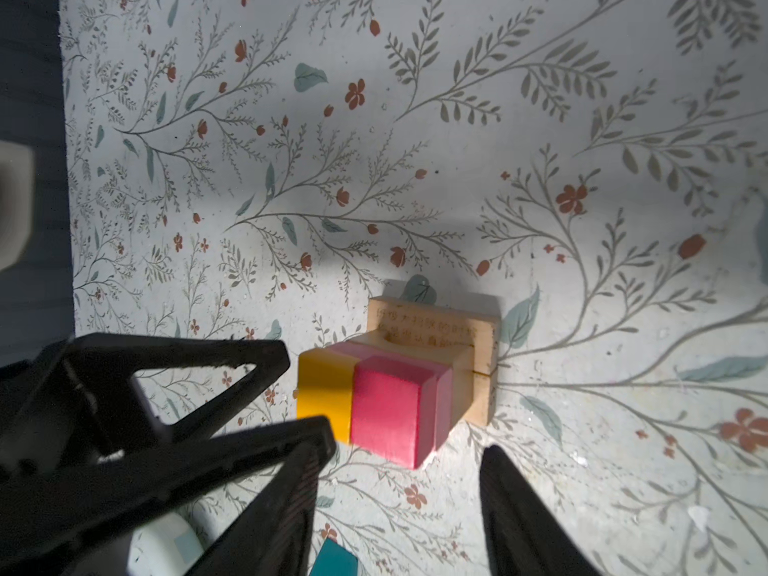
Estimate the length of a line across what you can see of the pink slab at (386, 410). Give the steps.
Actual size: about 3.2 cm
Edges: (351, 408), (435, 415)
Size in the image = sqrt((435 - 351)^2 + (415 - 408)^2) = 84 px
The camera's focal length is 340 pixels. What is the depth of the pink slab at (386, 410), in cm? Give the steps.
Depth = focal length * actual size / size in the image = 340 * 3.2 / 84 = 13.0 cm
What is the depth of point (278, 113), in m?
0.25
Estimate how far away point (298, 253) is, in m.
0.25
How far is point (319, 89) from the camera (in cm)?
23.1
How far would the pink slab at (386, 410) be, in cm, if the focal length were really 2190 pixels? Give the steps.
Depth = focal length * actual size / size in the image = 2190 * 3.2 / 84 = 83.4 cm
